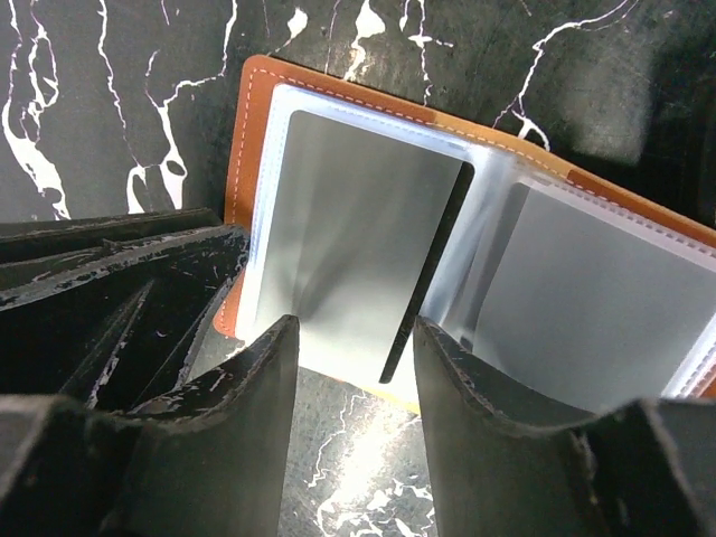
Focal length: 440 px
- Estimate the distance between the camera and point x=502, y=423. I need it in centimeters. Digits only.
= 6.1
- Estimate the camera's range to point x=212, y=77. I need it in centimeters. Digits only.
= 13.7
- i need the depth for point x=495, y=34
I need it in centimeters. Digits only.
= 11.3
- Checking: how far is point x=11, y=314 from my camera right now? I need it in centimeters. Digits only.
= 9.2
- From the viewpoint of this shot, is point x=235, y=229 under 8 cm away? (yes/no)
= No.
- Work out how far point x=403, y=261 is from the camera's viewpoint. I need it in centimeters. Digits only.
= 13.8
- Calculate the distance from point x=235, y=229 to point x=11, y=314. I need it in centimeters. Digits only.
= 6.2
